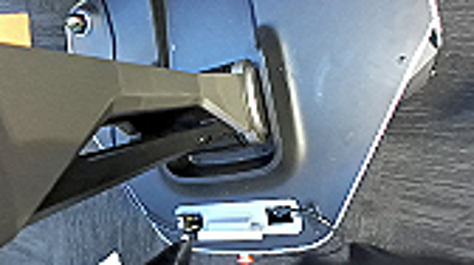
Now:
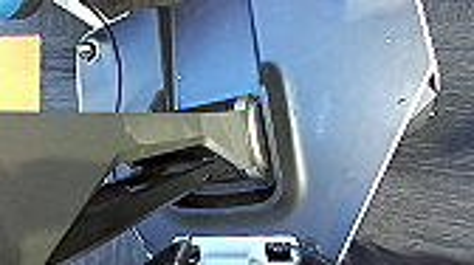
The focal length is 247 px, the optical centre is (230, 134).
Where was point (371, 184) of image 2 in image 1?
[371, 143]
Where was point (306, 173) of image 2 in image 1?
[305, 137]
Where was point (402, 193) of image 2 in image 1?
[399, 157]
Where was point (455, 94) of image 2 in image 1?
[456, 55]
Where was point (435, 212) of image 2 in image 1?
[432, 175]
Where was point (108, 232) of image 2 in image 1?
[107, 179]
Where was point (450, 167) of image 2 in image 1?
[447, 131]
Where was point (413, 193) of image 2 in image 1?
[410, 157]
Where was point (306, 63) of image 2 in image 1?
[303, 24]
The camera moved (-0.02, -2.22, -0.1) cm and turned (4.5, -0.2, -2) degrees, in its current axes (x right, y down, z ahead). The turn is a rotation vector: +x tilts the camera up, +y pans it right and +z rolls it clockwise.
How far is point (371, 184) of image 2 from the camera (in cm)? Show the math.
Match in image 1: (371, 143)
Lens distortion: small
With the camera's turn undone = (371, 143) rotated by (-4.5, 0.2, 2) degrees = (372, 168)
Shift in y = 168 - 184 = -16 px
Pixels from centre = 168 - 134 = 34 px
Depth = (focal length · move down - pixels from centre · move ahead) / shift = (247 · (-2.22) - 34 · (-0.1)) / (-16) = (-548.34 - (-3.4)) / (-16) = -544.94 / (-16) = 34.1 cm
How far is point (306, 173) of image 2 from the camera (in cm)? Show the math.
Match in image 1: (305, 137)
Lens distortion: small
With the camera's turn undone = (305, 137) rotated by (-4.5, 0.2, 2) degrees = (306, 159)
Shift in y = 159 - 173 = -14 px
Pixels from centre = 159 - 134 = 25 px
Depth = (focal length · move down - pixels from centre · move ahead) / shift = (247 · (-2.22) - 25 · (-0.1)) / (-14) = (-548.34 - (-2.5)) / (-14) = -545.84 / (-14) = 39.0 cm
